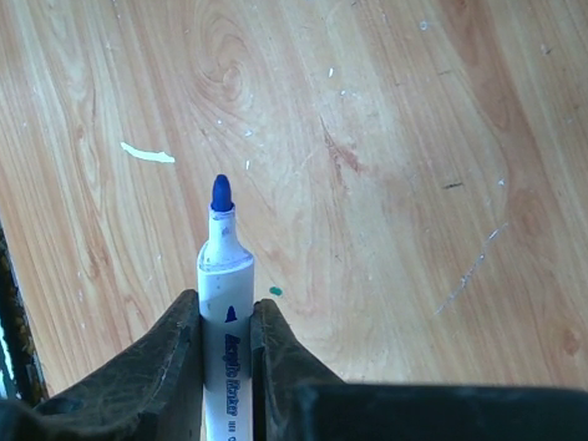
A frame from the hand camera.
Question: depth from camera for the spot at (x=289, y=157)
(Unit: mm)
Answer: 239 mm

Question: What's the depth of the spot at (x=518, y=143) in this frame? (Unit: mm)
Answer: 208 mm

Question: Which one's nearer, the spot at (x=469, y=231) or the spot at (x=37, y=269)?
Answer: the spot at (x=469, y=231)

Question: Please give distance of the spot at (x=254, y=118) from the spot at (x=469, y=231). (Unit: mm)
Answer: 104 mm

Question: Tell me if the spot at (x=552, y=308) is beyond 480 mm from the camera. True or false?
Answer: false

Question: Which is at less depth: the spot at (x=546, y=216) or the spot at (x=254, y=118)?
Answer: the spot at (x=546, y=216)

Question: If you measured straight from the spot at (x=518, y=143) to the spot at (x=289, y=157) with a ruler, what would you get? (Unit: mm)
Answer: 92 mm

